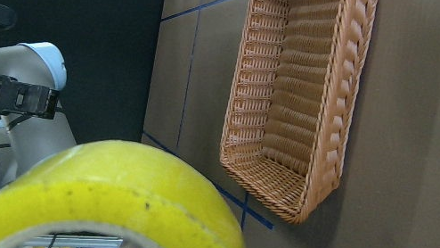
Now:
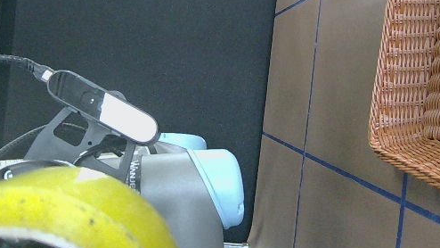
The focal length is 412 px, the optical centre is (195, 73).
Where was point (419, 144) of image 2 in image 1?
[257, 162]
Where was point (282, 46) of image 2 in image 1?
[165, 52]
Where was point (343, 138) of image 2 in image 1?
[206, 146]
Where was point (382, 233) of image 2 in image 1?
hidden
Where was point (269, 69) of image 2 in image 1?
[152, 70]
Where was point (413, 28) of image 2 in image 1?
[260, 63]
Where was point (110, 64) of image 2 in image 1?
out of view
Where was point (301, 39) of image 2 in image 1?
[181, 49]
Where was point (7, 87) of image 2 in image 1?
out of view
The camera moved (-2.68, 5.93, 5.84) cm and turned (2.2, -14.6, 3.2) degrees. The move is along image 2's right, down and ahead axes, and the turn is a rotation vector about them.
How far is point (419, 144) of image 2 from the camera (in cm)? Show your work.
Same point in image 1: (257, 162)
Lens distortion: small
With the camera's turn undone = (257, 162) rotated by (-2.2, 14.6, -3.2) degrees = (378, 179)
Shift in x = 378 - 419 = -41 px
Pixels from centre = 378 - 195 = 183 px
Depth = (focal length · move right - pixels from centre · move ahead) / shift = (412 · (-2.68) - 183 · 5.84) / (-41) = (-1104.16 - 1068.72) / (-41) = -2172.88 / (-41) = 53.0 cm
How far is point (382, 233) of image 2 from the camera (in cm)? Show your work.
Same point in image 1: hidden, so can't triangulate
Estimated depth ≈ 63.3 cm
